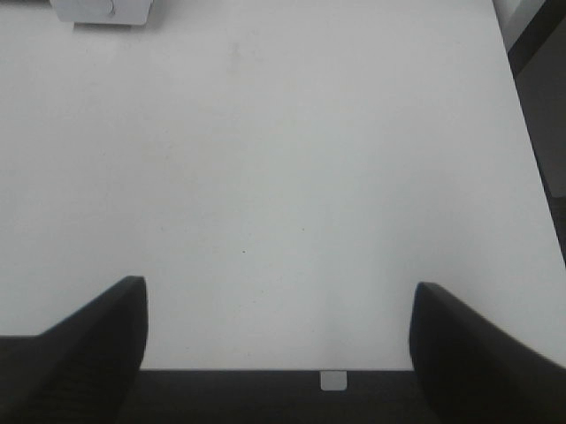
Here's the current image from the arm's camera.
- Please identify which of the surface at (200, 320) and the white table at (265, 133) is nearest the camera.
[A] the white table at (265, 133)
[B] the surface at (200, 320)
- B
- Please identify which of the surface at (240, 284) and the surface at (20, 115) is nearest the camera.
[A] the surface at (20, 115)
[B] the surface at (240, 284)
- B
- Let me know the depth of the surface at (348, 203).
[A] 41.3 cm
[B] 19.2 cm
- A
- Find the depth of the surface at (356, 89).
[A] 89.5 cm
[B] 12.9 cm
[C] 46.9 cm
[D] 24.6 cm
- C
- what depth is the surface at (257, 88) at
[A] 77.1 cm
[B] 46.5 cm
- B
